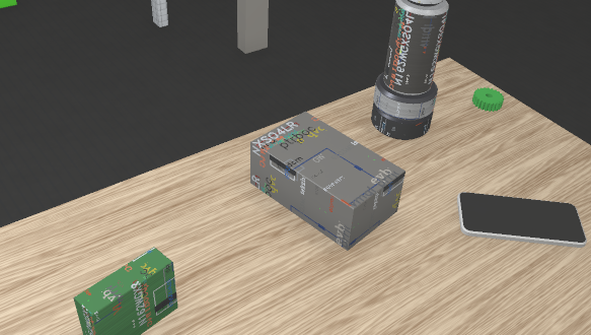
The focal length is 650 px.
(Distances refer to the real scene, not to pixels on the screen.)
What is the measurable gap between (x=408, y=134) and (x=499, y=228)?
19.6 cm

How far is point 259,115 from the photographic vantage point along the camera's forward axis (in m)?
1.98

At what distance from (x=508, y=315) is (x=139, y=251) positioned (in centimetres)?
40.3

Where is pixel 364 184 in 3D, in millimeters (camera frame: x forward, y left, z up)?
(725, -77, -19)

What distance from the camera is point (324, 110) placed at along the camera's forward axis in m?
0.95

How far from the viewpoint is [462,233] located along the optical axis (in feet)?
2.51

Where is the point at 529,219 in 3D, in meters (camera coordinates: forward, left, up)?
(0.778, -0.285, -0.063)

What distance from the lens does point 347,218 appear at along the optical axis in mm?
709

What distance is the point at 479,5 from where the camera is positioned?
104.69 inches

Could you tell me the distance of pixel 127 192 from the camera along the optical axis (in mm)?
793

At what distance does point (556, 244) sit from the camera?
0.76 meters

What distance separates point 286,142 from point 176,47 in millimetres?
1577

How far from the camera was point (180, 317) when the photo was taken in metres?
0.66
